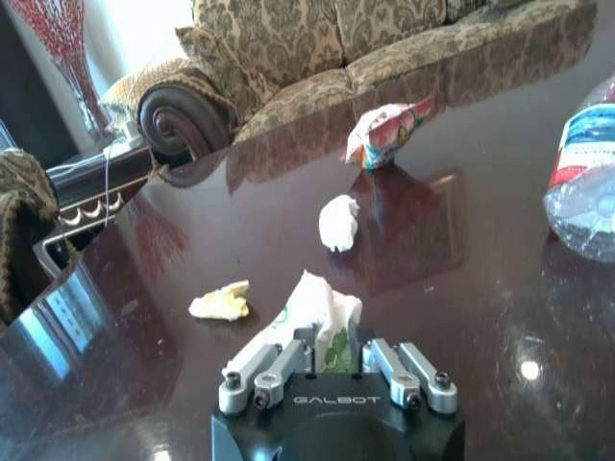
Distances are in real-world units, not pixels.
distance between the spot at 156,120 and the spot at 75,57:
110.3 cm
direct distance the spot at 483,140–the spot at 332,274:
25.2 cm
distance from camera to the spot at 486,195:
31.2 cm
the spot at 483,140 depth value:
39.6 cm
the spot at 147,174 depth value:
135.2 cm
